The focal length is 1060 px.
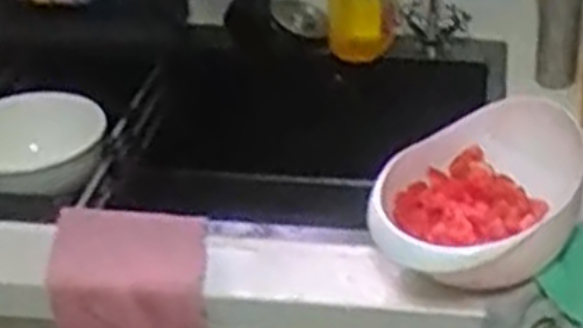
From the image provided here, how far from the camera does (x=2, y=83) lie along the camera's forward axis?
4.246 feet

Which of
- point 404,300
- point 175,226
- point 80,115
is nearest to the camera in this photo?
point 404,300

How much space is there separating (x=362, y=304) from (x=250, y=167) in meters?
0.395

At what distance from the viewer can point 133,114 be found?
4.004 ft

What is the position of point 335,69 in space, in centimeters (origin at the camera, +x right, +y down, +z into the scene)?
(5.4, -11.6, 129.0)

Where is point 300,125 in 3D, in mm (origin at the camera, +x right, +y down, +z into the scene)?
(11, -47, 1299)

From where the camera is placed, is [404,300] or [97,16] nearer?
[404,300]

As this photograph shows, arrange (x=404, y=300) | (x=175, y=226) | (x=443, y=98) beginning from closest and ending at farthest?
(x=404, y=300) < (x=175, y=226) < (x=443, y=98)

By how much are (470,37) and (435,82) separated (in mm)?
84

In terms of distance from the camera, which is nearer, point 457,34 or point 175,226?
point 175,226

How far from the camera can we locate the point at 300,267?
3.167ft

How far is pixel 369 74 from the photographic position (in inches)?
50.72

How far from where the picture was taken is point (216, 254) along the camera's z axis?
0.991 metres

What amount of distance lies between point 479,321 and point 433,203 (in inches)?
4.49

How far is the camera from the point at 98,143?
1.142m

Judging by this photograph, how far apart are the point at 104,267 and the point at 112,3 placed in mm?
421

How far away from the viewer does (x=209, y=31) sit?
1284mm

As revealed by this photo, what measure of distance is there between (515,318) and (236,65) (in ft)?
1.801

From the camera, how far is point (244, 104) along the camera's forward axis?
129.0cm

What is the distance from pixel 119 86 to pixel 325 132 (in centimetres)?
25.0

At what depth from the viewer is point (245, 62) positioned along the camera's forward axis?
1302 mm

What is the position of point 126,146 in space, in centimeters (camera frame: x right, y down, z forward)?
(-18.0, -2.0, 119.3)

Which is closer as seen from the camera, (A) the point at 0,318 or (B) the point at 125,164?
(A) the point at 0,318
